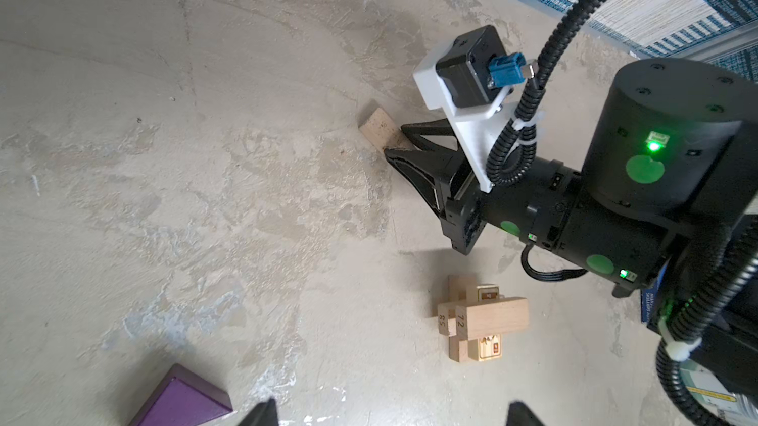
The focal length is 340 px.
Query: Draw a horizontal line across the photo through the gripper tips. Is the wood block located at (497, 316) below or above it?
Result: Above
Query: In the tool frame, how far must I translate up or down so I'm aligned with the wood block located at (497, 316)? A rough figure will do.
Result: Down: 132 mm
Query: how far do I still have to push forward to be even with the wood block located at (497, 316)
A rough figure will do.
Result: 154 mm
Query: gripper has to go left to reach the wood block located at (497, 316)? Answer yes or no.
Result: No
